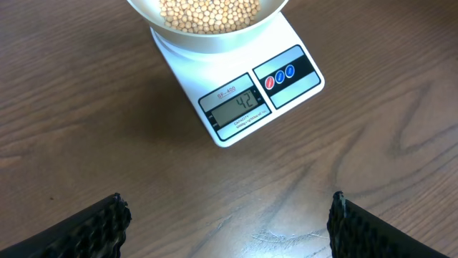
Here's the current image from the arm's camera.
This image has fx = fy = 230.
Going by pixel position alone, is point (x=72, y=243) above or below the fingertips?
Below
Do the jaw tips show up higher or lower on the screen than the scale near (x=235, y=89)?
Lower
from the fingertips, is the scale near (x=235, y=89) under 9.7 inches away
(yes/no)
Yes
